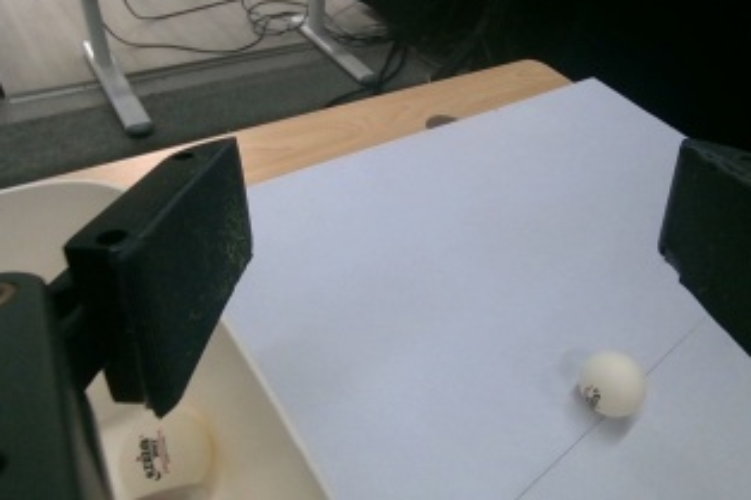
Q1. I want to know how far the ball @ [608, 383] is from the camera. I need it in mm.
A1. It's roughly 313 millimeters from the lens.

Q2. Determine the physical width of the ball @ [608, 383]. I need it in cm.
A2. Just about 4.0 centimeters.

